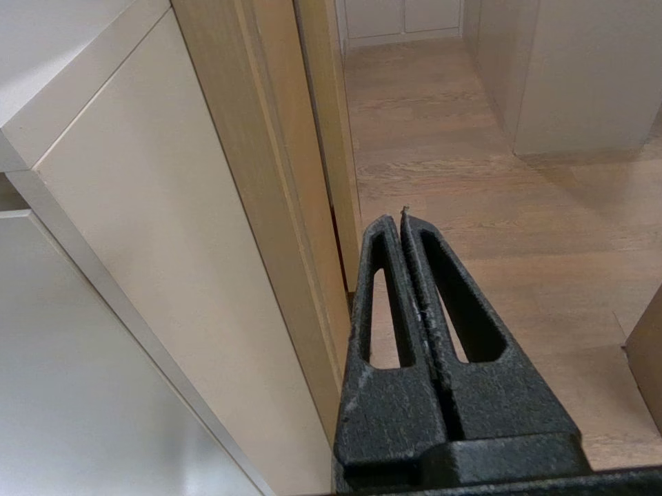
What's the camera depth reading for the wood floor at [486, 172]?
It's about 1.500 m away.

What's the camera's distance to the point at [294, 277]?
The point at [294, 277] sits about 0.414 m away.

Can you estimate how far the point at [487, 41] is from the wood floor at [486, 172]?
Estimated: 0.582 m.

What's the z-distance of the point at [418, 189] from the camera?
About 1.480 m from the camera.

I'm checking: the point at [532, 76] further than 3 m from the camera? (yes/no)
No.

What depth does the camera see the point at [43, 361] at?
Somewhere near 0.261 m.

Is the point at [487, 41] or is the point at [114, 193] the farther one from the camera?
The point at [487, 41], by depth.

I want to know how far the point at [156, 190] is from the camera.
0.243 m.

